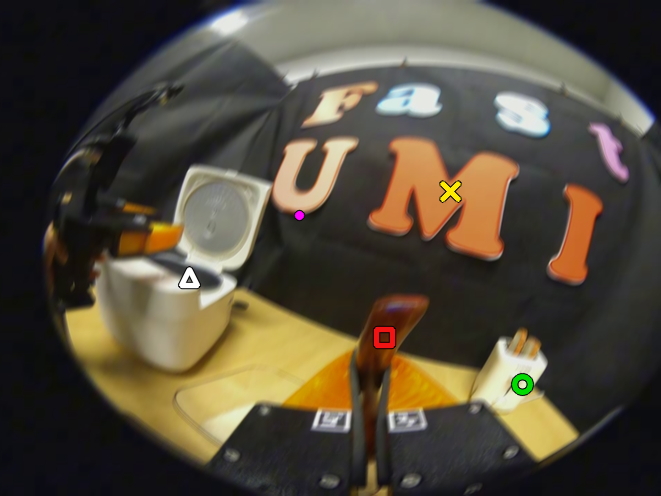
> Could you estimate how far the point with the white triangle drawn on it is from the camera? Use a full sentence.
From where the picture was taken, the point with the white triangle drawn on it is about 18.4 inches away.
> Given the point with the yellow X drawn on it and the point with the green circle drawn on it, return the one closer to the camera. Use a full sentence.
The nearer to the camera, of the point with the yellow X drawn on it and the point with the green circle drawn on it, is the point with the green circle drawn on it.
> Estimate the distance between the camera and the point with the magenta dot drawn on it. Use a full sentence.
The z-distance from the camera to the point with the magenta dot drawn on it is 28.5 inches.
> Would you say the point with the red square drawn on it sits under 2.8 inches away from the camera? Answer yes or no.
no
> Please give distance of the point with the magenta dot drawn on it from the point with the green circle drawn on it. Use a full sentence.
A straight line from the point with the magenta dot drawn on it to the point with the green circle drawn on it would be 31.9 inches long.
